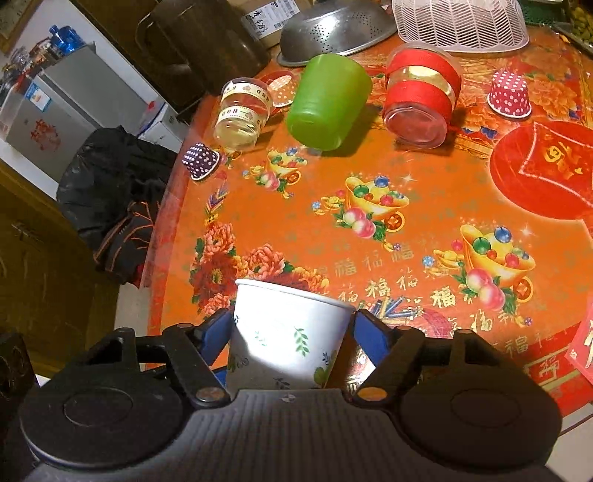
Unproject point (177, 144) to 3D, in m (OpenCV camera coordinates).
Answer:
(-0.502, -0.451, 1.078)

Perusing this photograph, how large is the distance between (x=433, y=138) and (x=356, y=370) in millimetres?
178

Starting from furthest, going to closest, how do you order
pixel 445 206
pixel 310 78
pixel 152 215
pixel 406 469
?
pixel 152 215
pixel 310 78
pixel 445 206
pixel 406 469

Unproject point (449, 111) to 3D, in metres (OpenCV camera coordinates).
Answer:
(0.118, -0.102, 0.164)

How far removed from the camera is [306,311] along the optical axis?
108 mm

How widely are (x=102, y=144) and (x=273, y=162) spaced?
940mm

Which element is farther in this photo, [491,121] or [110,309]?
[110,309]

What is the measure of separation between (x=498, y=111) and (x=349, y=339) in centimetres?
24.1

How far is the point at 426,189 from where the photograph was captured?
19.0cm

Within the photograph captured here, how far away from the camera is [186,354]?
0.245 feet

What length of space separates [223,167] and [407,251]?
25.0cm

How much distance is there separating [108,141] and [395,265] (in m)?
1.094

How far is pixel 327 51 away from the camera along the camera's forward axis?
354 millimetres

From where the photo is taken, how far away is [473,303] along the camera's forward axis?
13.9 cm

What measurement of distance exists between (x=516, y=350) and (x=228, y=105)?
0.349 metres

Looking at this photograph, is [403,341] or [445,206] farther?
[445,206]

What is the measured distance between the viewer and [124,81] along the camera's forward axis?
125.7cm

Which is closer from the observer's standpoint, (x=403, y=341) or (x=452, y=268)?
(x=403, y=341)

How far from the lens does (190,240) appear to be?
0.295 meters

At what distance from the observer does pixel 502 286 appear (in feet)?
0.439

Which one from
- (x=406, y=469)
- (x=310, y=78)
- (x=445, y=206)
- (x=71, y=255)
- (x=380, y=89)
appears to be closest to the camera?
(x=406, y=469)

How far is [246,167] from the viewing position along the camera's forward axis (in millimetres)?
308

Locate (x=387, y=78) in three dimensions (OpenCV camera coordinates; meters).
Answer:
(0.082, -0.146, 0.195)
